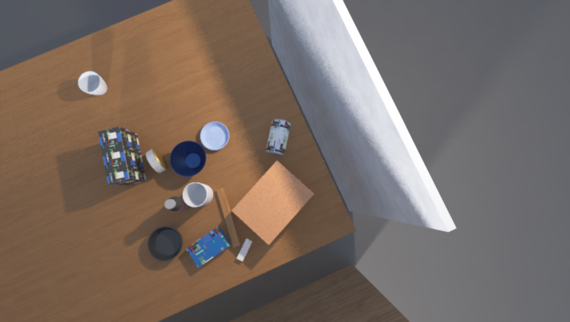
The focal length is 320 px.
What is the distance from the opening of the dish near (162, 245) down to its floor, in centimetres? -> 3.1
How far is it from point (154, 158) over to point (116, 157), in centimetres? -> 11.4
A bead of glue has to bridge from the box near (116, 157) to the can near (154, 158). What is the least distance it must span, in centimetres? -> 3.8
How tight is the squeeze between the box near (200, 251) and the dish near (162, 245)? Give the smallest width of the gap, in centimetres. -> 1.4
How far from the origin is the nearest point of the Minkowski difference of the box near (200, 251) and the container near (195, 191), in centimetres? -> 8.7
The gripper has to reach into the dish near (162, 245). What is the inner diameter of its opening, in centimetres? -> 11.0
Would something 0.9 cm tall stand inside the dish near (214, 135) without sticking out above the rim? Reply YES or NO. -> YES
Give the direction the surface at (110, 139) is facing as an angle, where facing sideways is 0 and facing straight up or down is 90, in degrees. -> 90
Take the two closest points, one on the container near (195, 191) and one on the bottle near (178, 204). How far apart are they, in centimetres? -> 0.9
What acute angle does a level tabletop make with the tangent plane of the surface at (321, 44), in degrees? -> 90
